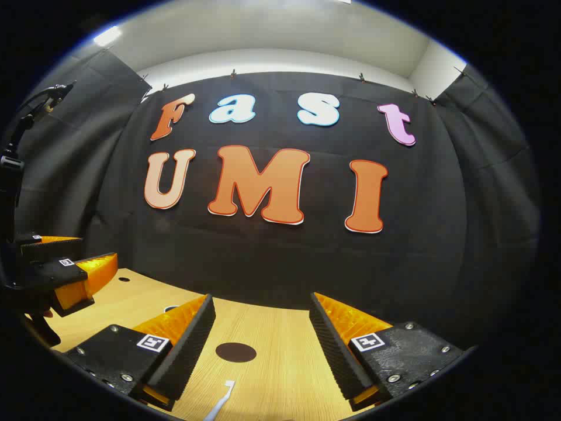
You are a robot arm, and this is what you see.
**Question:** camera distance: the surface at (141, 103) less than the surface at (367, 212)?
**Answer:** Nope

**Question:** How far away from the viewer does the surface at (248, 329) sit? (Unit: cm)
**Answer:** I'd estimate 39.2 centimeters.

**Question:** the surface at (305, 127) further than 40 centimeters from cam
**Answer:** Yep

